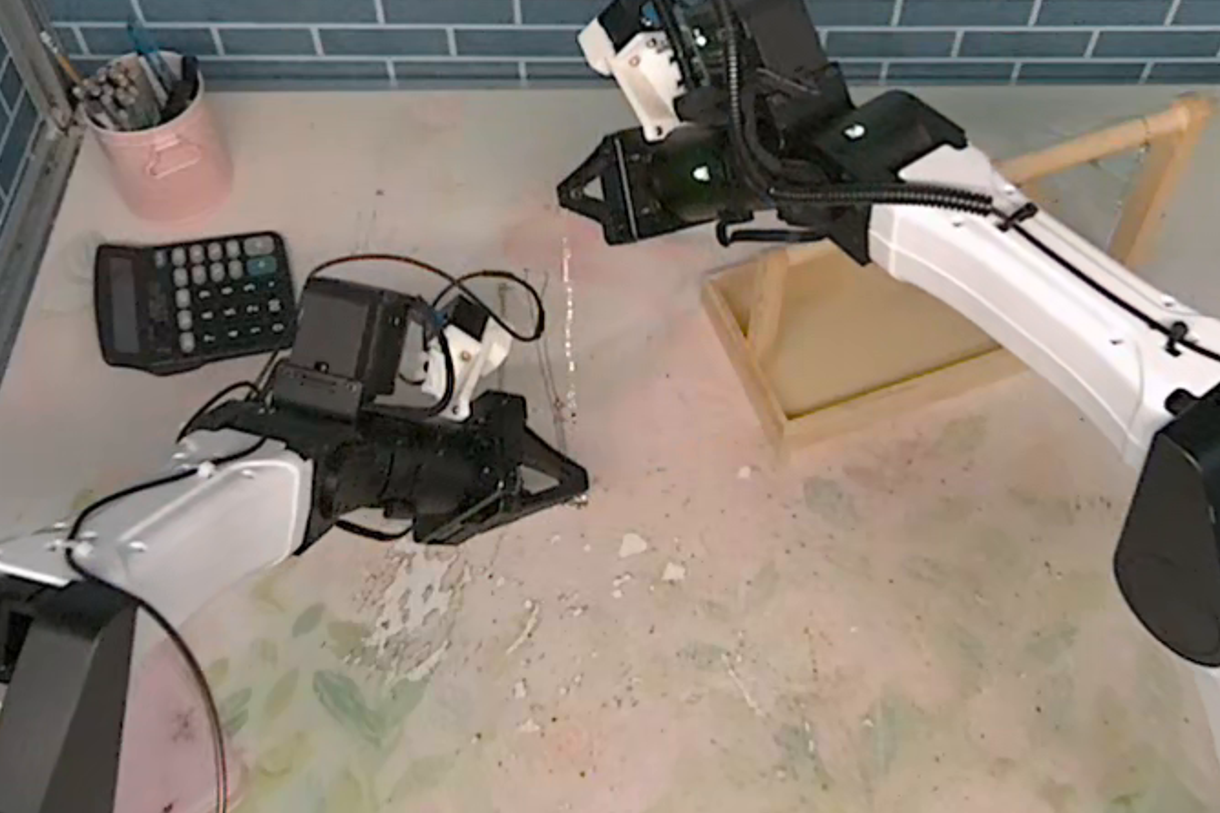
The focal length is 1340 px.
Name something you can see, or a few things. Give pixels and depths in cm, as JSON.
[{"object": "pens in pink cup", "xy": [150, 84], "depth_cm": 108.8}, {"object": "pink pen holder cup", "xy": [176, 168], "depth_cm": 107.1}, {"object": "black desk calculator", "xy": [165, 304], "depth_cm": 105.1}]
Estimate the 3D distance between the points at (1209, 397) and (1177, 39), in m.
0.763
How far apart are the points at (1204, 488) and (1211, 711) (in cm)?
15.8
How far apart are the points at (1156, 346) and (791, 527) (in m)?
0.441
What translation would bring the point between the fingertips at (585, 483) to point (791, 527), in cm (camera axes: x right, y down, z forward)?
14.4, 4.9, 8.7
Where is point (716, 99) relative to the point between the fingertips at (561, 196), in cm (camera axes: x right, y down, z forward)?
9.5, -5.2, -14.6
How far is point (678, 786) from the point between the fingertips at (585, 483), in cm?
19.7
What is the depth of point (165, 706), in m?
0.852
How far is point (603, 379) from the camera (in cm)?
104.2
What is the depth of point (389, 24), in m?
1.217
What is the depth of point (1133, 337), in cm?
57.6
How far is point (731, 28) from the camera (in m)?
0.703
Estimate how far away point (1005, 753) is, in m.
0.862
